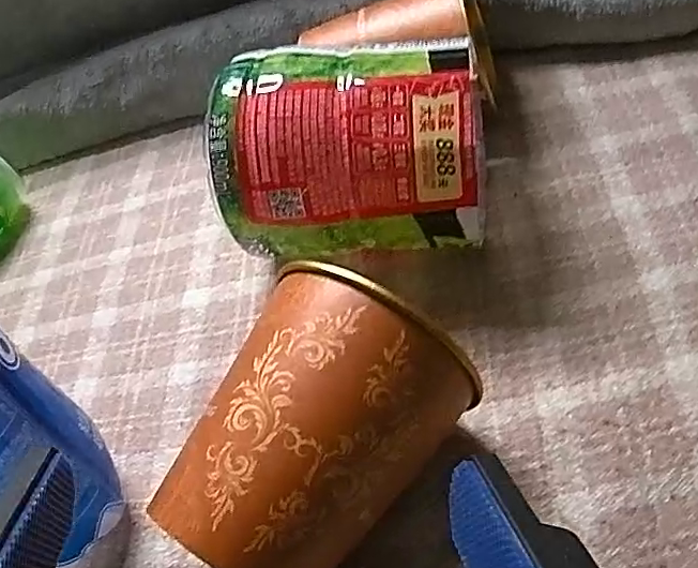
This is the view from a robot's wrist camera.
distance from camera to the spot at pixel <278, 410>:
16.4 cm.
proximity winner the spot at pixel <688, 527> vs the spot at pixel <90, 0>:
The spot at pixel <688, 527>.
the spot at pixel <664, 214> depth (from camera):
24.8 cm.
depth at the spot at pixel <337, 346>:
16.9 cm.
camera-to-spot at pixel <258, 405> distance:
16.7 cm.
